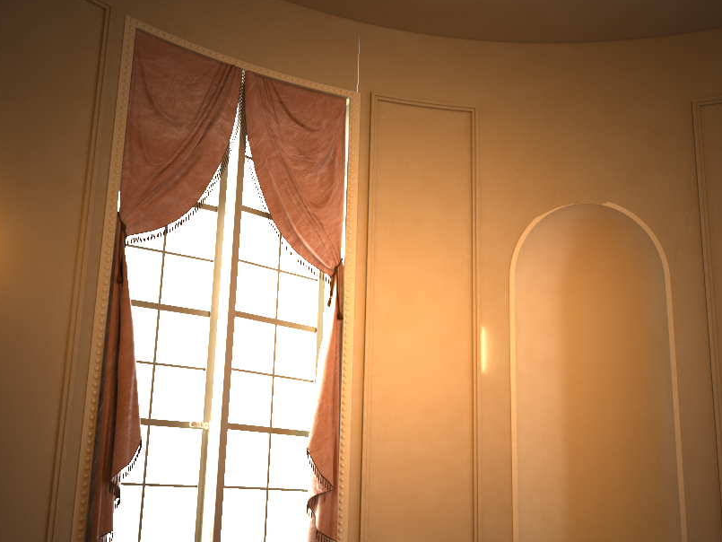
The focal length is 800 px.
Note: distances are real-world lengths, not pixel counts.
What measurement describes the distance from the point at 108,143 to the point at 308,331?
1509 millimetres

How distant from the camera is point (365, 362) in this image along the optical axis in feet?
14.8

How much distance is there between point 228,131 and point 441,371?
6.00ft

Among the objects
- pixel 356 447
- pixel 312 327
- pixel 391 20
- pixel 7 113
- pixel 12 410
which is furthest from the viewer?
pixel 391 20

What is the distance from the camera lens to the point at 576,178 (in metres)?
5.01

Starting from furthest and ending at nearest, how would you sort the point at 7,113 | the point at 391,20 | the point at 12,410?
the point at 391,20 → the point at 7,113 → the point at 12,410

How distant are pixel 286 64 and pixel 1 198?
1.92m

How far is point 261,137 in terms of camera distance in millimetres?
4663

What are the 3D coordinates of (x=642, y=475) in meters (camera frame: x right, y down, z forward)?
(1.72, 1.24, 4.71)

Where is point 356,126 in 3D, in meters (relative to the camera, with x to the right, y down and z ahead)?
(-0.03, -0.87, 4.95)

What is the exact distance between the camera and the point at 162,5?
4.53m

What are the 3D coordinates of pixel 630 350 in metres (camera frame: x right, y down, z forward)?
(1.71, 0.50, 4.97)

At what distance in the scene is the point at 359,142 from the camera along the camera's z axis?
16.2 ft

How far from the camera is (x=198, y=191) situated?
4.39 metres

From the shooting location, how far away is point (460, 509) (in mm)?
4401

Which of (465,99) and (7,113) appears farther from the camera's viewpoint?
(465,99)

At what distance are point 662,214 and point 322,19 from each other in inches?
95.0

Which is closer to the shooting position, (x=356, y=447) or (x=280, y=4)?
(x=356, y=447)

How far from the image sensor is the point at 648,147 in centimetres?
499

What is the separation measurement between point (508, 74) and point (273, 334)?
2.29 meters

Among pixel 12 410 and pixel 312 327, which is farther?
pixel 312 327

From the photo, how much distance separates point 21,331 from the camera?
142 inches

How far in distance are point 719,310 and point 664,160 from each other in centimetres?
101
